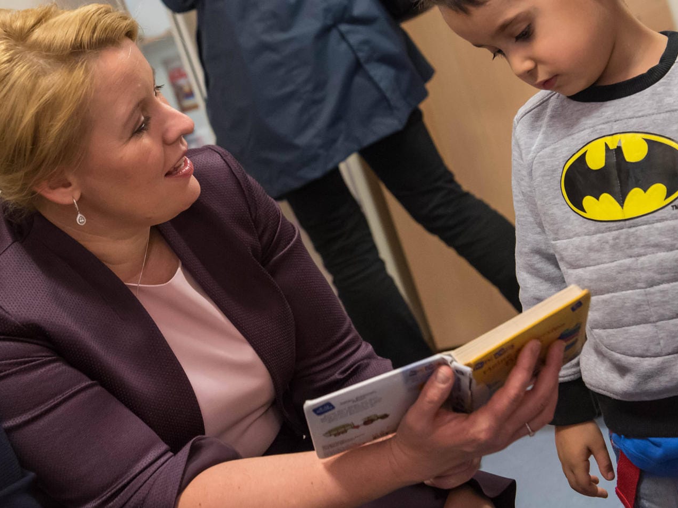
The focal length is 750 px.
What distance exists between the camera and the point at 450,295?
2.14 metres

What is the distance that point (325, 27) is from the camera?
4.97ft

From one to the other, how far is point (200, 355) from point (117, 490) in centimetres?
22

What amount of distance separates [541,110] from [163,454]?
62cm

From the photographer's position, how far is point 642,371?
2.80 feet

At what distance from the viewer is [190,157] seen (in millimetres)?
1114

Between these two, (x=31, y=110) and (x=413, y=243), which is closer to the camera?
(x=31, y=110)

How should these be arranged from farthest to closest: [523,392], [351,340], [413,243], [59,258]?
[413,243] → [351,340] → [59,258] → [523,392]

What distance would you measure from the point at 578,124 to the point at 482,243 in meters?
0.75

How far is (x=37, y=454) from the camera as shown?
0.83 m

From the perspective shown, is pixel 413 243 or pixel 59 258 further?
pixel 413 243

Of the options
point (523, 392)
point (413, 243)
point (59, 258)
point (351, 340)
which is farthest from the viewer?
point (413, 243)

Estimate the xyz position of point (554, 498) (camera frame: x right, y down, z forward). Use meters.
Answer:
(0.41, 0.47, 1.46)

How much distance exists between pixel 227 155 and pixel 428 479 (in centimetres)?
56

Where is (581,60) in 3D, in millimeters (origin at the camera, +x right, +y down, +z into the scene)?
(253, -203, 804)

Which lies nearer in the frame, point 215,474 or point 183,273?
point 215,474

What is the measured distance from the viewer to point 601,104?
0.85 m

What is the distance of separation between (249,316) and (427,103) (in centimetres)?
107

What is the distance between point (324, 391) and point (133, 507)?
0.34 meters

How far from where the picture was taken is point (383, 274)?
175 centimetres

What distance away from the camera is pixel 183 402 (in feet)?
3.15

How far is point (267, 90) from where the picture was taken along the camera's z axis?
5.05 ft

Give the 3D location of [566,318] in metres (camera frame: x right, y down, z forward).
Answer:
(0.21, 0.06, 0.72)
